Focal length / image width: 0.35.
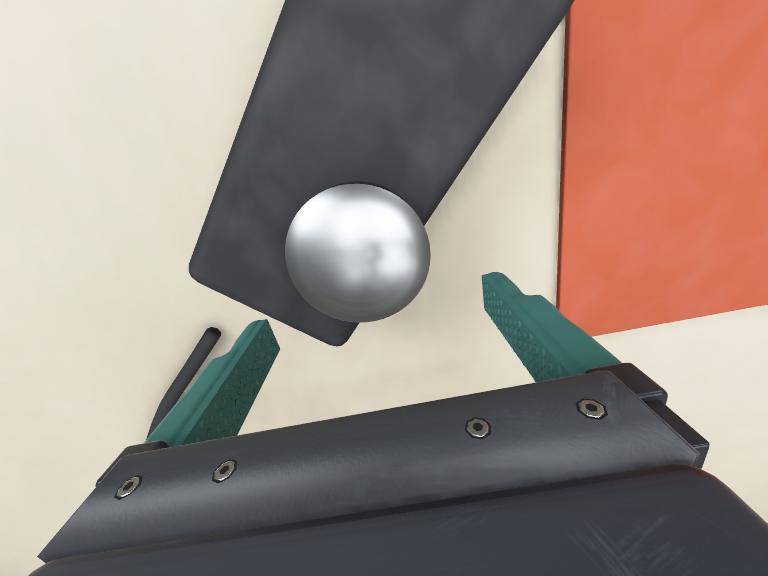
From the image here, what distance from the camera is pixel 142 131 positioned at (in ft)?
0.81

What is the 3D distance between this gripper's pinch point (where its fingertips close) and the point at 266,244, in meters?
0.10

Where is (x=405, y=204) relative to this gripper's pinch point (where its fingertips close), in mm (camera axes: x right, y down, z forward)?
(17, -61, 16)

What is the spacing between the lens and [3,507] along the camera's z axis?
44.8cm

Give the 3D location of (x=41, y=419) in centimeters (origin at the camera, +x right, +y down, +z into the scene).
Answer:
(-44.0, 16.9, 37.5)

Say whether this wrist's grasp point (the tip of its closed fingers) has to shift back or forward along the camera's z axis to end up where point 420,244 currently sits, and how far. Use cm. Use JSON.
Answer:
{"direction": "forward", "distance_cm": 2.3}

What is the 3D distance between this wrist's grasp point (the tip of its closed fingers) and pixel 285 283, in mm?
87

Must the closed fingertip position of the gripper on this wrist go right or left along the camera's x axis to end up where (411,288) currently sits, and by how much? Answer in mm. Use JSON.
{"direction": "right", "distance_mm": 22}

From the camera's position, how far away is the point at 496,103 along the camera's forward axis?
16.6cm

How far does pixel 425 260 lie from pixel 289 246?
0.272ft

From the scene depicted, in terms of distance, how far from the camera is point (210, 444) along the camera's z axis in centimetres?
6.5

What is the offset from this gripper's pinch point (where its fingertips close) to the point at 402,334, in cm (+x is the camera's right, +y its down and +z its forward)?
(2.5, 4.0, 18.1)

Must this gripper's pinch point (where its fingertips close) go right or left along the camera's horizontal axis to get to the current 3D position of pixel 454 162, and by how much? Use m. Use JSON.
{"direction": "right", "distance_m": 0.047}

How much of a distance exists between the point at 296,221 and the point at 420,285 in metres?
0.09

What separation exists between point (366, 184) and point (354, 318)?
0.280 ft

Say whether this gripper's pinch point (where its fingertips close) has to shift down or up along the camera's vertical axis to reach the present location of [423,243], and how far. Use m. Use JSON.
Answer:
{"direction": "up", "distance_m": 0.040}

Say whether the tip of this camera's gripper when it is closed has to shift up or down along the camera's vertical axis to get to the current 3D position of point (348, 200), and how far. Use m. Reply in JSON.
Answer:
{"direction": "up", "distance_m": 0.062}

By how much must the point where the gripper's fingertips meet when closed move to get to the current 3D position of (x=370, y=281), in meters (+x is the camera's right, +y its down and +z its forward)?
(-0.004, -0.017, 0.029)

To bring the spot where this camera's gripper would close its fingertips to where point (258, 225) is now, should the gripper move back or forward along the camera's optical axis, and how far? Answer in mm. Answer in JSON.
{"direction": "forward", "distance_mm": 38}

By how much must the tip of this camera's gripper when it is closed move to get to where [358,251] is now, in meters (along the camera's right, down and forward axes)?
(-0.011, -0.035, 0.021)
